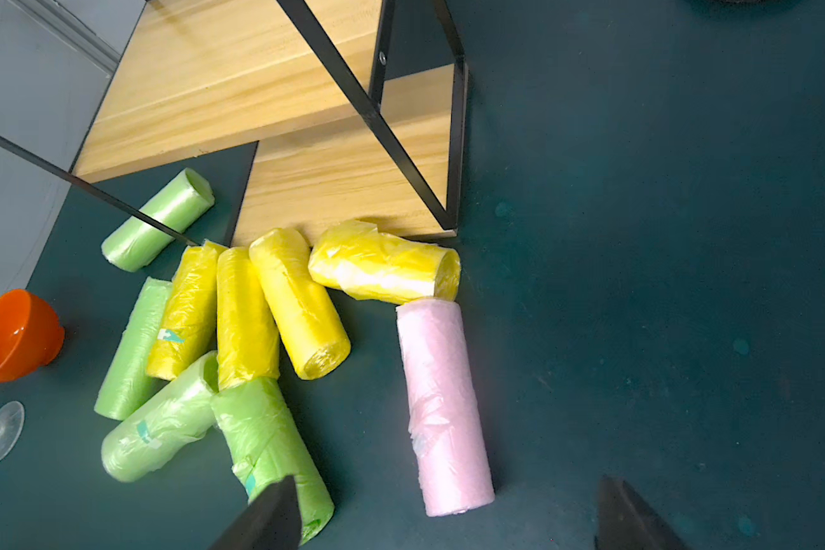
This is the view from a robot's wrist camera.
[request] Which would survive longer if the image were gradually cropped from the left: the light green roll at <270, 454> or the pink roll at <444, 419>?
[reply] The pink roll
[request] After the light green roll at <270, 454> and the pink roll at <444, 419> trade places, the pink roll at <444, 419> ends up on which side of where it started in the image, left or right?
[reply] Left
